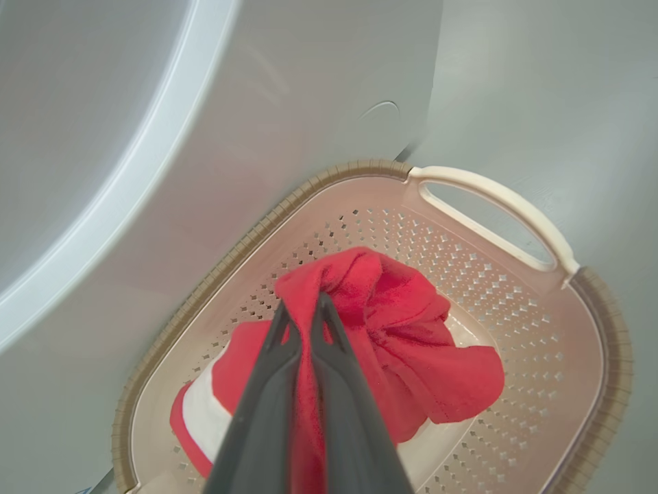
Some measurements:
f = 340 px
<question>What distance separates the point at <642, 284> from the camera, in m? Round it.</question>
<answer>0.39</answer>
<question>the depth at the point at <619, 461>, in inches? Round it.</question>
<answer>12</answer>
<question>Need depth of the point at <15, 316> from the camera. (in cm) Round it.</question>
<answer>15</answer>
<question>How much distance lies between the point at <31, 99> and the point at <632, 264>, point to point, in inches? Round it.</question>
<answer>22</answer>
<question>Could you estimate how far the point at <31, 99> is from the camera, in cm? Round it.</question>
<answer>12</answer>
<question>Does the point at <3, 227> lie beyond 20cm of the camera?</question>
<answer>no</answer>
